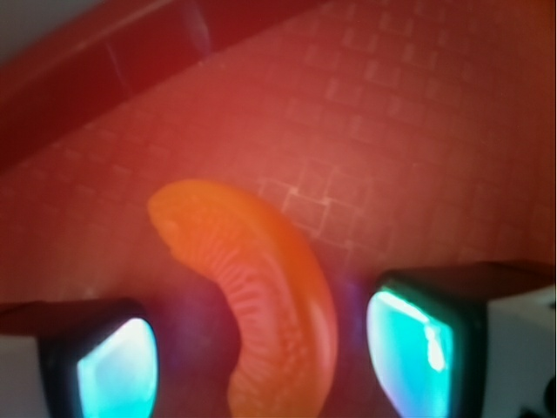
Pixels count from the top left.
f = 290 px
Question: What depth does the camera see the surface at x=137, y=183 at in inches?
Answer: 2.9 inches

Question: Can you measure the surface at x=137, y=183 to the surface at x=258, y=140 in inches?
Answer: 1.3 inches

Question: Judge whether the surface at x=213, y=46 lies more than 6 inches away from the camera.
Answer: no

